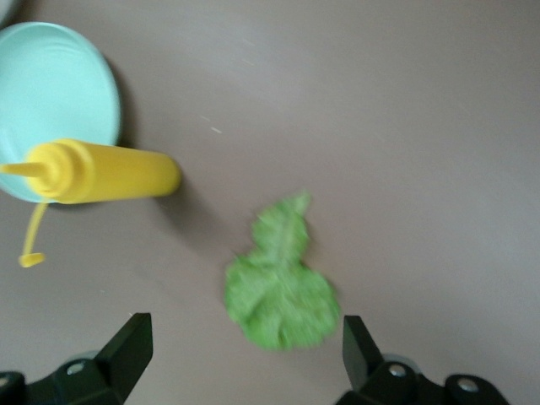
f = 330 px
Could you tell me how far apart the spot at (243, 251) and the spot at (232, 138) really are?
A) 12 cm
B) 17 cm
A)

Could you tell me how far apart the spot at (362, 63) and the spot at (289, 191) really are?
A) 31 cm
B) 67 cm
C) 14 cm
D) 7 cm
C)

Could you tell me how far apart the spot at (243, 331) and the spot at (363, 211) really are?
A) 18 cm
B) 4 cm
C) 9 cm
A)

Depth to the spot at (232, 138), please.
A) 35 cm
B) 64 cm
A)

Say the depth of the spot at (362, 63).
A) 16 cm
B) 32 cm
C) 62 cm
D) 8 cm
B)

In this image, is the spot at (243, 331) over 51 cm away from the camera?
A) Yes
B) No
B)

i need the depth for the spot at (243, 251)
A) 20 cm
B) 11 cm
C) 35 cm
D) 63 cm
C)

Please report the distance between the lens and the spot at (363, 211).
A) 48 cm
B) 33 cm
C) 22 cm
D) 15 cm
B)

